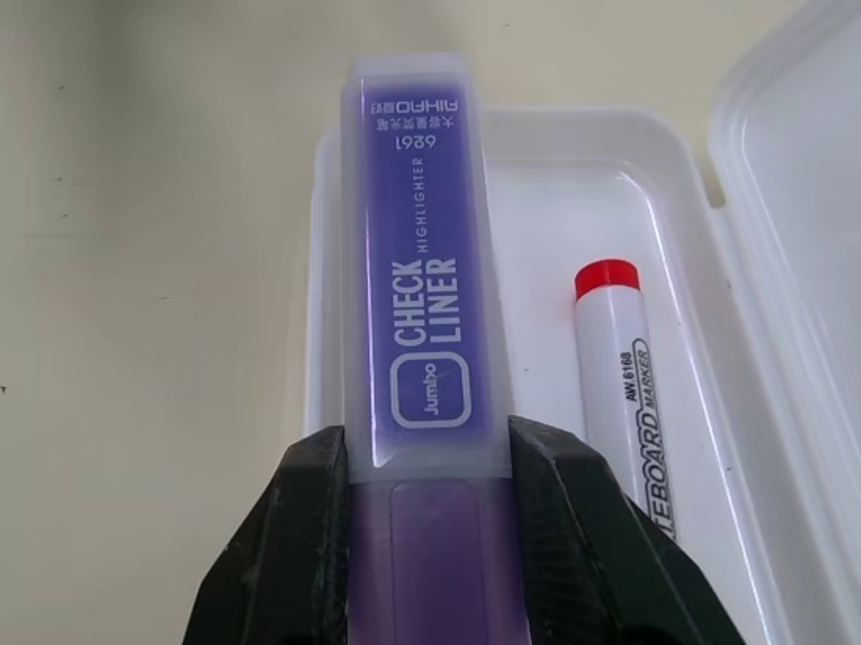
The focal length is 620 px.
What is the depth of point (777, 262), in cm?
14.0
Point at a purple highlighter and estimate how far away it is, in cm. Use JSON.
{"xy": [439, 622], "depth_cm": 8.3}
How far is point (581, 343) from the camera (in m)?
0.146
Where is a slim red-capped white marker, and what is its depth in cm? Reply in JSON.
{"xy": [612, 327], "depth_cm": 14.2}
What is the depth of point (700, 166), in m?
0.178
